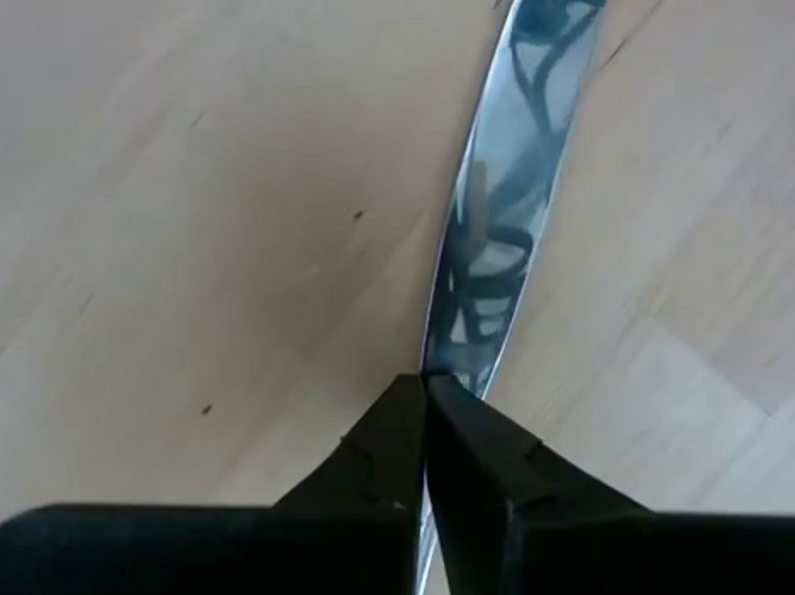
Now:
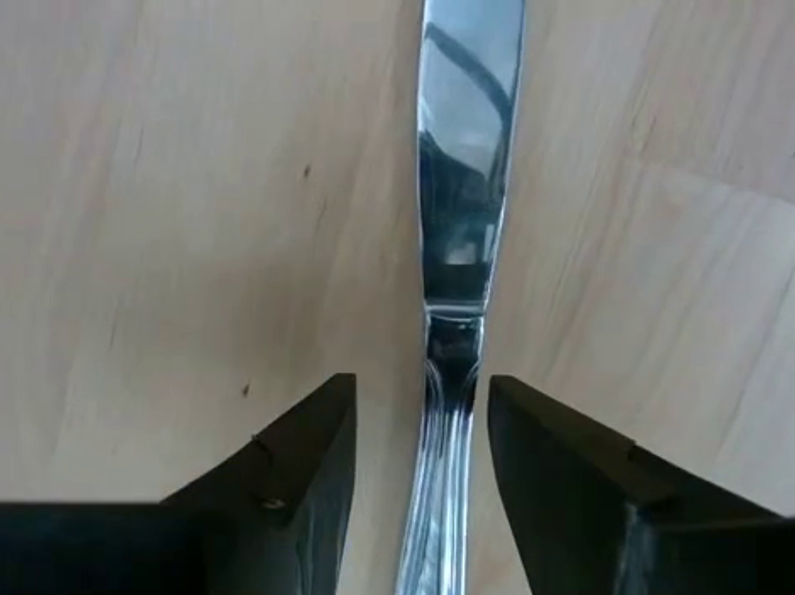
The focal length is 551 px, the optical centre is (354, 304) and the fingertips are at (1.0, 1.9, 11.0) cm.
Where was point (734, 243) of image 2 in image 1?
[704, 419]
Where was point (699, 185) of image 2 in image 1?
[689, 360]
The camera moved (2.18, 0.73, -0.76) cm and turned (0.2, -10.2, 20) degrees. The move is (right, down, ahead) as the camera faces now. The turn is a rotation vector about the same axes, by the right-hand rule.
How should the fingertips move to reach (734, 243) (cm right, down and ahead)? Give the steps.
Match in image 1: (704, 419)
Lens distortion: small
Corrected for the turn = (704, 419) rotated by (-0.2, 10.2, -20) degrees = (883, 274)
Parallax in x = 883 - 734 = 149 px
Pixels from centre = 883 - 354 = 529 px
Depth = (focal length × move right - pixels from centre × move ahead) / parallax = (551 × 2.18 - 529 × (-0.76)) / 149 = (1201.18 - (-402.04)) / 149 = 1603.22 / 149 = 10.8 cm
Right of the camera = (x - centre x) × depth / focal length = (734 - 354) × 10.8 / 551 = 7.4 cm
Down from the camera = (y - centre y) × depth / focal length = (243 - 304) × 10.8 / 551 = -1.2 cm
Offset = (right, down, depth) - fingertips = (7.4, -1.2, 10.8) - (1.0, 1.9, 11.0) = (6.4, -3.1, -0.2) cm
Between the fingers? no
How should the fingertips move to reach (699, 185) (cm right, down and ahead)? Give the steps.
Match in image 1: (689, 360)
Lens distortion: small
Corrected for the turn = (689, 360) rotated by (-0.2, 10.2, -20) degrees = (839, 217)
Parallax in x = 839 - 699 = 140 px
Pixels from centre = 839 - 354 = 485 px
Depth = (focal length × move right - pixels from centre × move ahead) / parallax = (551 × 2.18 - 485 × (-0.76)) / 140 = (1201.18 - (-368.6)) / 140 = 1569.78 / 140 = 11.2 cm
Right of the camera = (x - centre x) × depth / focal length = (699 - 354) × 11.2 / 551 = 7.0 cm
Down from the camera = (y - centre y) × depth / focal length = (185 - 304) × 11.2 / 551 = -2.4 cm
Offset = (right, down, depth) - fingertips = (7.0, -2.4, 11.2) - (1.0, 1.9, 11.0) = (6.0, -4.3, 0.2) cm
Between the fingers? no
